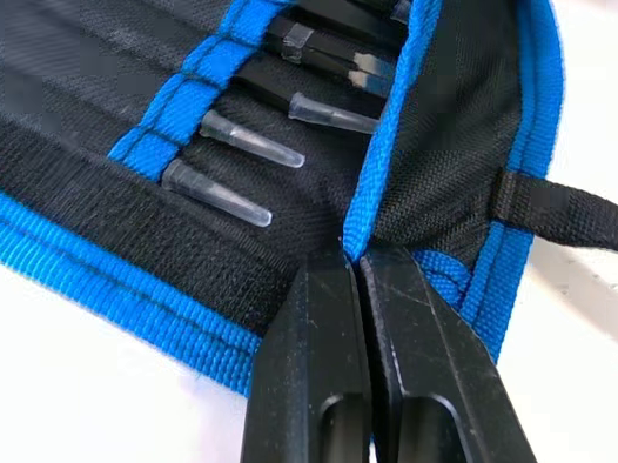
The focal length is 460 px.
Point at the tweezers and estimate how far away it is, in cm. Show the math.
Location: (281, 148)
Opposite edges: (202, 120), (297, 168)
Size in the image = sqrt((297 - 202)^2 + (168 - 120)^2) = 106 px
True size ≈ 2.4 cm
Distance from the camera = focal length * true size / size in the image = 460 * 2.4 / 106 = 10.4 cm
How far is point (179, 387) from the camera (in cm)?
9.4
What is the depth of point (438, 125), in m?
0.11
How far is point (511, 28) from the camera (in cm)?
13.9
